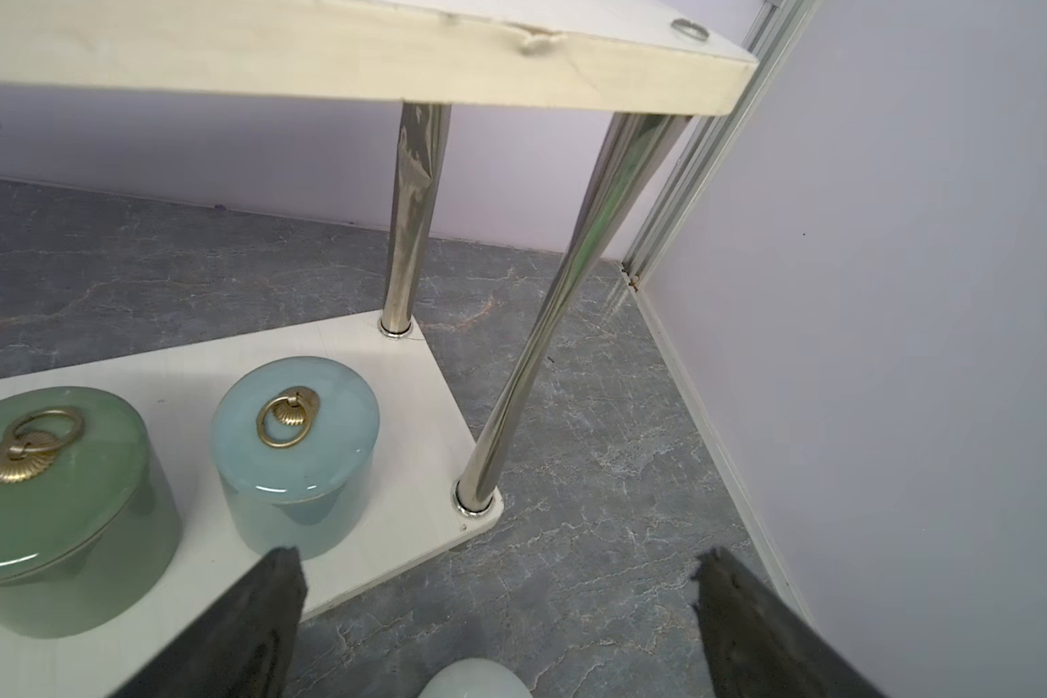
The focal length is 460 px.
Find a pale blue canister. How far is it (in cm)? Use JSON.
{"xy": [296, 421], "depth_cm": 22.8}
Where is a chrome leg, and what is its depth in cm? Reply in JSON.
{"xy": [643, 136], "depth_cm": 14.5}
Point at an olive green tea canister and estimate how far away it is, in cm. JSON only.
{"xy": [33, 518], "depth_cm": 17.9}
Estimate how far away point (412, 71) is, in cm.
8.4
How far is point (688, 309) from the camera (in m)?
0.625
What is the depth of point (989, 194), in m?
0.341
